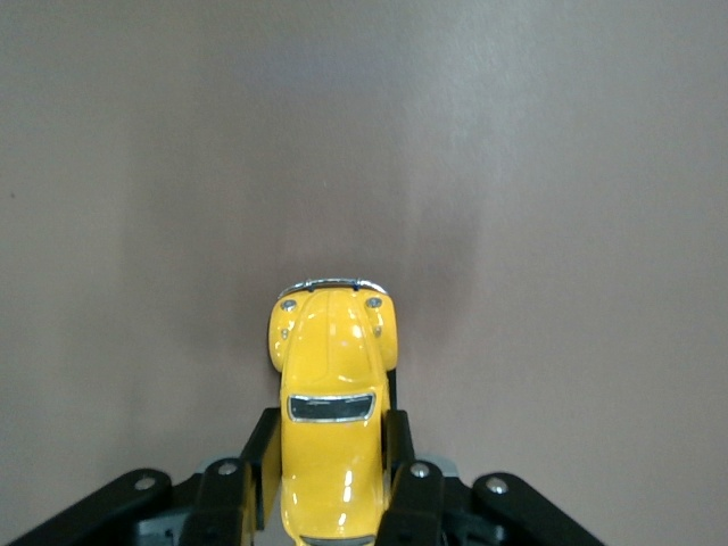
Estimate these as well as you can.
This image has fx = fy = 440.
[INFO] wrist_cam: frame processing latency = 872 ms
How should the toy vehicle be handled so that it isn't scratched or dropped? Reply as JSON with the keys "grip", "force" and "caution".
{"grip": "hold it by both sides of the body", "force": "gentle but firm", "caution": "avoid pressing on the windows or pulling at the bumper"}
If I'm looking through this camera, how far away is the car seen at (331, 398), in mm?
about 147 mm
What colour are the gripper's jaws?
The gripper's jaws are mainly black.
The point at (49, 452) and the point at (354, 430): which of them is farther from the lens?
the point at (49, 452)
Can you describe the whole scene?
A small toy car is held between the two black jaws of a gripper at the bottom of the view. Behind it is a plain, greyish surface with soft shadows and a faint bright patch, and no other objects are around.
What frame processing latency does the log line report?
The log line reports a latency of 872 ms.
